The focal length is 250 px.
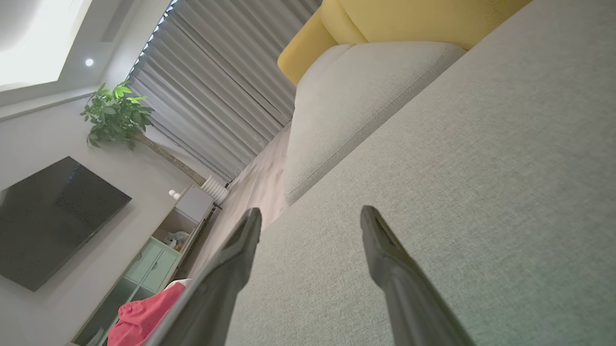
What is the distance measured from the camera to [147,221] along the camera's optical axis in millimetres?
2646

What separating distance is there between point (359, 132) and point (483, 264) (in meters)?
0.465

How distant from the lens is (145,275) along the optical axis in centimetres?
195.2

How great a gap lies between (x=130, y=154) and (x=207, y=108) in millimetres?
1200

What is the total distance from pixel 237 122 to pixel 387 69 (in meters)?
3.423

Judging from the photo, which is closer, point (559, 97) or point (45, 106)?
point (559, 97)

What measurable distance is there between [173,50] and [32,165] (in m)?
2.131

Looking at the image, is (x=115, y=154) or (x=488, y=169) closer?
(x=488, y=169)

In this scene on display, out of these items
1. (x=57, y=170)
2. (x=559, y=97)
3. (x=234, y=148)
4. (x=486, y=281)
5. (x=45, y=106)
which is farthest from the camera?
(x=234, y=148)

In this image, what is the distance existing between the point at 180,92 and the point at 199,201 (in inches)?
67.93

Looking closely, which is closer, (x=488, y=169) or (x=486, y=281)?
(x=486, y=281)

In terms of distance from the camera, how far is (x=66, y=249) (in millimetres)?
1833

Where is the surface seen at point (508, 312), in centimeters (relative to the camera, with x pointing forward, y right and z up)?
(12.8, 11.1, -7.7)

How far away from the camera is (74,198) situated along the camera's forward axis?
215.8 centimetres

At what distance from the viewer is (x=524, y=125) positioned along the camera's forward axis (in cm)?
19.9

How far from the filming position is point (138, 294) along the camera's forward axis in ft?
6.200

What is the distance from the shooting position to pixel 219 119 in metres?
3.781

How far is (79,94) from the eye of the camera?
3.039 metres

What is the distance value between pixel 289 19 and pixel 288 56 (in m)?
0.946

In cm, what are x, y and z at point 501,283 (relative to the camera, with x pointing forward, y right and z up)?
(13.8, 11.4, -6.5)

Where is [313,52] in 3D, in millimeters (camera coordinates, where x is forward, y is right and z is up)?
(2637, 53, 1229)

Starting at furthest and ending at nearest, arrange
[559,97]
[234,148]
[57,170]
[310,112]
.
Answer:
[234,148]
[57,170]
[310,112]
[559,97]

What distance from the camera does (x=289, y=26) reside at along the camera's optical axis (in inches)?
130.61
